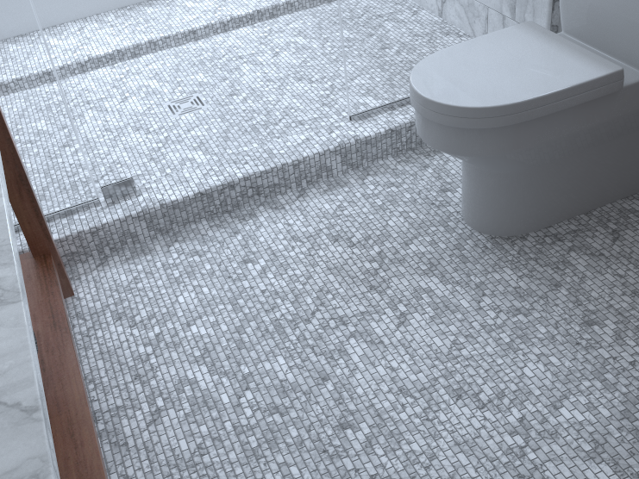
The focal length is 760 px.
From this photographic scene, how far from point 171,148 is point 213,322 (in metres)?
2.18

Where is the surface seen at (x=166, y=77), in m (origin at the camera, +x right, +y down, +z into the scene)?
(-0.86, -0.92, 4.27)

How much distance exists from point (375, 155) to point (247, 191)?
431mm

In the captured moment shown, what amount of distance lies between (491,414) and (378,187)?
0.89 metres

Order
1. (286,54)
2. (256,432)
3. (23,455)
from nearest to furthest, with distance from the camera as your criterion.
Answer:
(23,455), (256,432), (286,54)

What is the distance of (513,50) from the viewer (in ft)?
6.40

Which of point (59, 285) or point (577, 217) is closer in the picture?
point (59, 285)

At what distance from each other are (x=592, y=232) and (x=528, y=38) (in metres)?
0.54

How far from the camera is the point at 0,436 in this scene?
2.00 ft

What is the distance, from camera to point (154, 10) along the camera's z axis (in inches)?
183

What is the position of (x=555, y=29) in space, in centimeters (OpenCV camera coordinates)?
(78, -69, 256)

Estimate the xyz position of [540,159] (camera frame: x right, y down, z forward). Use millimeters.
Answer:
(549, -200, 1939)

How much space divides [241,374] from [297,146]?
0.84 meters

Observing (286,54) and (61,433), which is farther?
(286,54)

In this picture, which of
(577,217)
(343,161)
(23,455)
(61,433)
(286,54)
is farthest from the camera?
(286,54)

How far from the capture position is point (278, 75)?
4.30 metres

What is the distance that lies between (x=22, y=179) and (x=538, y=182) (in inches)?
51.3

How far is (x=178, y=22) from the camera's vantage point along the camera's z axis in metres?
4.52

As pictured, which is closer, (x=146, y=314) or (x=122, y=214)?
(x=146, y=314)

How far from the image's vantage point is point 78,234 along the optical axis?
215 cm

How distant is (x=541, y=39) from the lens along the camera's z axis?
6.50 ft

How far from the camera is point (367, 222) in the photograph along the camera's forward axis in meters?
2.21

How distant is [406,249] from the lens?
2100mm
